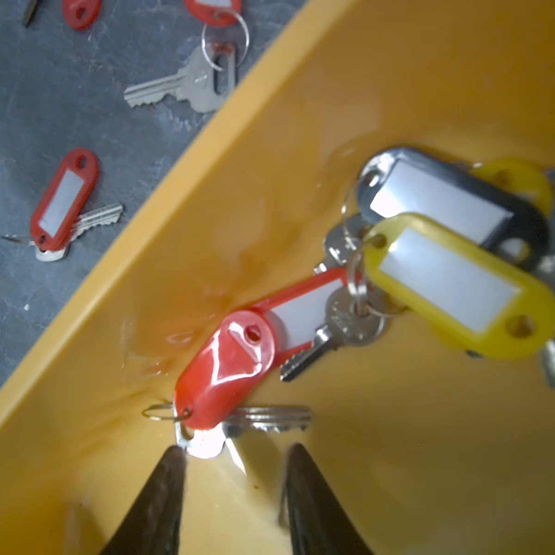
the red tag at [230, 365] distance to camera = 4.0 in
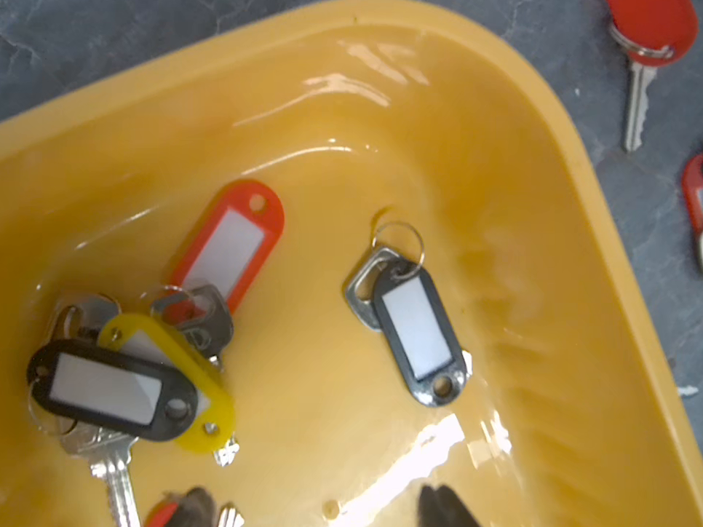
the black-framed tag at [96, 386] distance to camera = 5.5 in
